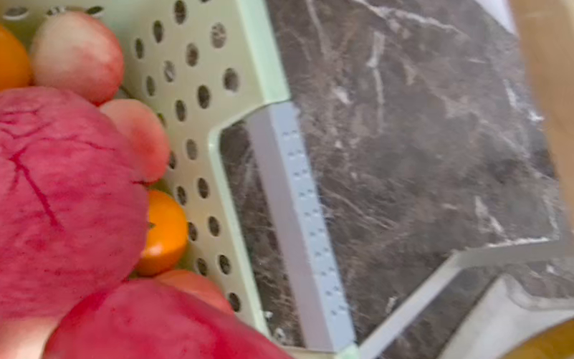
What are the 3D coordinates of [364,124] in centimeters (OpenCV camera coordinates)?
(4.8, -3.2, 32.6)

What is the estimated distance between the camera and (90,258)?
12.7 centimetres

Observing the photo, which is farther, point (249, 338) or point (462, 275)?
point (462, 275)

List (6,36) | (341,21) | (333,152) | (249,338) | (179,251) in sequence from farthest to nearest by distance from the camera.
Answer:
(341,21)
(333,152)
(179,251)
(6,36)
(249,338)

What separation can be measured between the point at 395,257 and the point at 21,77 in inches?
9.69

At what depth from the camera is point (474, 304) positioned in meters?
0.38

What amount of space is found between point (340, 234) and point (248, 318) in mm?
123

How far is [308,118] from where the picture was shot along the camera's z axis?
0.29 metres

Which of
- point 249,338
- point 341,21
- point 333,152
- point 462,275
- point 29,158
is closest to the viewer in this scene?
point 249,338

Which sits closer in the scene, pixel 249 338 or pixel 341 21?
pixel 249 338

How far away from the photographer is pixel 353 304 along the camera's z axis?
29.1 cm

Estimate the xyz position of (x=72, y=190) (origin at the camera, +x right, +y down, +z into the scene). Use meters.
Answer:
(-0.057, 0.003, 0.121)

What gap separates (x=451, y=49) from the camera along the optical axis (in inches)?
16.43

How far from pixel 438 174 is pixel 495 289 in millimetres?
100

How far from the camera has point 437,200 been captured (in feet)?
1.21

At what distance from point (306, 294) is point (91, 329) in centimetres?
9.3

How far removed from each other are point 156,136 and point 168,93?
1.8 cm

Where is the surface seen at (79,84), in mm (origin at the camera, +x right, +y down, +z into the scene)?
(-75, -31, 166)

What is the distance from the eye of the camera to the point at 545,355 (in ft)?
0.85

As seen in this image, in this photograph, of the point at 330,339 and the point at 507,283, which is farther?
the point at 507,283

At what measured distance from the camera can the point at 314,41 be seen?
30.7cm

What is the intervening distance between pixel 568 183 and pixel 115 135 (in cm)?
11.5

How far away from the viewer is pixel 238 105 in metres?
0.17
